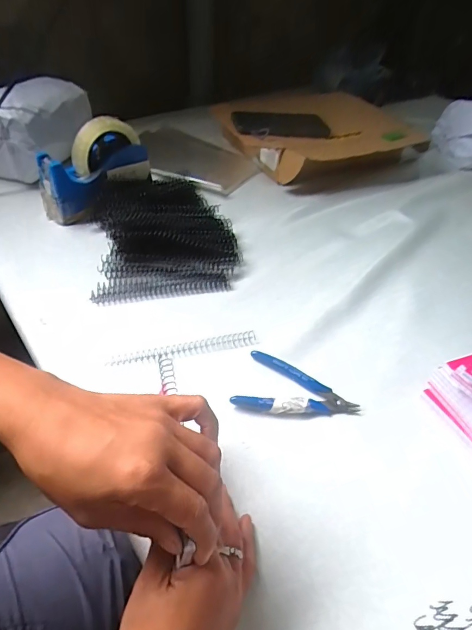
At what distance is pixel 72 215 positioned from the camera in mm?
588

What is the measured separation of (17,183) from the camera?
2.172 feet

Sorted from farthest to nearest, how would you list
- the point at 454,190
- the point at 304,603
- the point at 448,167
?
the point at 448,167, the point at 454,190, the point at 304,603

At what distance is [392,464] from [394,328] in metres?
0.175

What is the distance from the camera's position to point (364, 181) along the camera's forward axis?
2.562ft

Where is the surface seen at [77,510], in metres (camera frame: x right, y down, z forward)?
(-0.086, 0.106, 0.223)

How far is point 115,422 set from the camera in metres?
0.233

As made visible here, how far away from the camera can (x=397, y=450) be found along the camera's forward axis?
0.386 meters

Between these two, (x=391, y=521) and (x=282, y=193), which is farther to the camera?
(x=282, y=193)

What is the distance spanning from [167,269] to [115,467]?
0.347 m

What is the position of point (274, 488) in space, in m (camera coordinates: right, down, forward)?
(0.033, 0.148, 0.351)

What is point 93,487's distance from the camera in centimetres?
21.3

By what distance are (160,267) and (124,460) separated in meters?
0.346

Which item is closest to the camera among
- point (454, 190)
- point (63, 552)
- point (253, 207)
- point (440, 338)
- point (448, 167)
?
point (63, 552)

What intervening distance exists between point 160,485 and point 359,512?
20.8 centimetres

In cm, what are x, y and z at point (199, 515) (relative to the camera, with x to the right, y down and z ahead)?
(-2.0, 11.1, 22.7)

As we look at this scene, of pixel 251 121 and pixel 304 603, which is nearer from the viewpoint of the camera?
pixel 304 603

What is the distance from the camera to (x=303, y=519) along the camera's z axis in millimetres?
336

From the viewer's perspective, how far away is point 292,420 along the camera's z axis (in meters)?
0.399

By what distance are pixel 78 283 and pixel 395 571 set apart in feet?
1.422

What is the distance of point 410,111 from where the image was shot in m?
1.060

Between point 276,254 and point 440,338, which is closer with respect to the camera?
point 440,338

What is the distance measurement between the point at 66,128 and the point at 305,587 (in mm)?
681
